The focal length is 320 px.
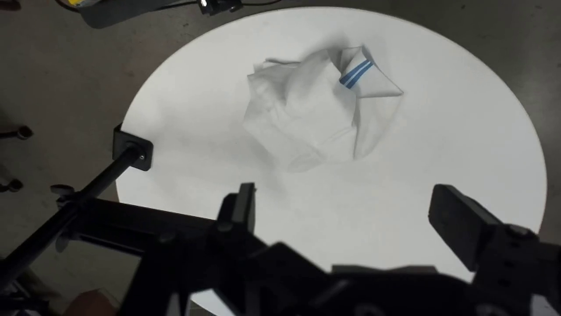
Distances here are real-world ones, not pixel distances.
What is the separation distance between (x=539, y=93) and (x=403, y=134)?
0.96 meters

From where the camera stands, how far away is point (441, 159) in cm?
59.2

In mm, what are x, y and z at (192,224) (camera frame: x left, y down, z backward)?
(130, 98, -477)

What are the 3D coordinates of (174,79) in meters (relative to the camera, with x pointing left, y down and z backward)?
(0.199, -0.149, -0.604)

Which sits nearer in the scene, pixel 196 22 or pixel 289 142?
pixel 289 142

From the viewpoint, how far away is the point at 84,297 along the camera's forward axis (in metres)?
2.34

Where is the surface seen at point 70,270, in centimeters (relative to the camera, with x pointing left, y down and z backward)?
(149.8, 79.5, -229.8)

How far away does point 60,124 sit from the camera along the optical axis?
64.89 inches

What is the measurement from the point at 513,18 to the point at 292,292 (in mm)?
1358

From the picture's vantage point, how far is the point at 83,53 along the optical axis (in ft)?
4.70

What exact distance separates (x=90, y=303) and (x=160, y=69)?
7.682ft

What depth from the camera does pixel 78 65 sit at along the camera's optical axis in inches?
57.62

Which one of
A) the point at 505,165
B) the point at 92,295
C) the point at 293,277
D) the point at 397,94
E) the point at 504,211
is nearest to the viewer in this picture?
the point at 293,277

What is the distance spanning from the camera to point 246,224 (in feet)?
0.41

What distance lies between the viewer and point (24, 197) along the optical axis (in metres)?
1.97

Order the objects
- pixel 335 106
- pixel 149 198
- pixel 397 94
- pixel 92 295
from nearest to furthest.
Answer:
pixel 335 106
pixel 397 94
pixel 149 198
pixel 92 295

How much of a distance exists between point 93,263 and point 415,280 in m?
2.60

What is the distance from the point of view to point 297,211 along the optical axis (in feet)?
2.36

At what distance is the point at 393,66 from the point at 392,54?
0.066ft

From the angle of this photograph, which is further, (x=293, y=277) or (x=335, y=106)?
(x=335, y=106)

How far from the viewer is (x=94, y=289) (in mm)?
2373

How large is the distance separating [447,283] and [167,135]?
2.136 feet

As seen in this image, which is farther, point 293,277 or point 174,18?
point 174,18
